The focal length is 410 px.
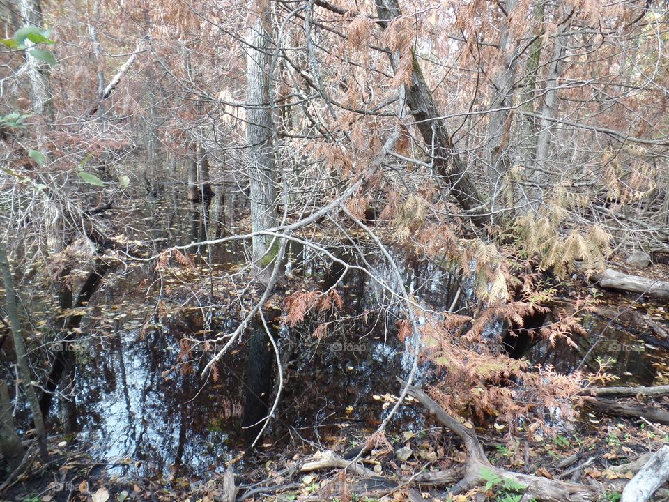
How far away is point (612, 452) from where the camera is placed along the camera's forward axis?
3.28 meters

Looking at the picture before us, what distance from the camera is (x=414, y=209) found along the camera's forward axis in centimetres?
394

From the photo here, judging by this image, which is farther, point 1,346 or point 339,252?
point 339,252

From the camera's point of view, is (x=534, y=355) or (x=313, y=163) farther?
(x=534, y=355)

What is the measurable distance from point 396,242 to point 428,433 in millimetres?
6238

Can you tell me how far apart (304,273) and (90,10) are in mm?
6561

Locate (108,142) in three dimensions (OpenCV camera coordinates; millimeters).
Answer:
(-3167, -1517, 5750)

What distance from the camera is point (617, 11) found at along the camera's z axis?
312 centimetres

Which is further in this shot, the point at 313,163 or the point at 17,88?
the point at 17,88

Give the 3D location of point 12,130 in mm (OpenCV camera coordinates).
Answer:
(-3722, -1388, 4742)

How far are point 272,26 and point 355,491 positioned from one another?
165 inches

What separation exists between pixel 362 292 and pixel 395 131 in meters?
4.73

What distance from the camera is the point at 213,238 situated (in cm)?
1033

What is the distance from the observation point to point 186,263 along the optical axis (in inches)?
105

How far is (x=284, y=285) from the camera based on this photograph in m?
7.79

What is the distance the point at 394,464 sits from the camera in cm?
358

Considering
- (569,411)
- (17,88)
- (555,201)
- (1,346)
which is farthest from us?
(17,88)

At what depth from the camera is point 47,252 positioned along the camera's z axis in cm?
716

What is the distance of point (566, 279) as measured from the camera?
781 centimetres

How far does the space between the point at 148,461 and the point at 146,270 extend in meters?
5.17

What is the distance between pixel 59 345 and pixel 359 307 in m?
4.50

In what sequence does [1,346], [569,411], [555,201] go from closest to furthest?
[569,411] < [555,201] < [1,346]

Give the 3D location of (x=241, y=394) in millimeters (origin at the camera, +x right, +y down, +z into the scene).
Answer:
(-1105, 1702, 4879)
